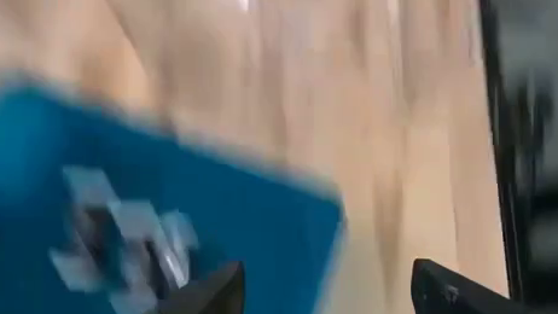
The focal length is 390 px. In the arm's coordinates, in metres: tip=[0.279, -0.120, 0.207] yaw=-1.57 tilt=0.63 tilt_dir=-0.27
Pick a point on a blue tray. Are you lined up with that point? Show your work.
Blue tray: pixel (272, 232)
Going straight down, the gripper lands at: (259, 300)
Gap right in the image: about 0.010 m
Gap up in the image: about 0.057 m
Image right, in the arm's axes = (cos(yaw), sin(yaw)) = (cos(-1.57), sin(-1.57)) = (0.001, -1.000)
Image up, in the arm's axes = (-sin(yaw), cos(yaw)) = (1.000, 0.001)
Move = gap right * image right + gap up * image up = 0.010 * (0.001, -1.000) + 0.057 * (1.000, 0.001) = (0.057, -0.010) m
New position = tip + move = (0.279, -0.120) + (0.057, -0.010) = (0.336, -0.130) m
Distance to move = sqrt(0.057^2 + (-0.010)^2) = 0.058 m
Lined up (within 0.02 m)? 0.058 >= 0.02, so no
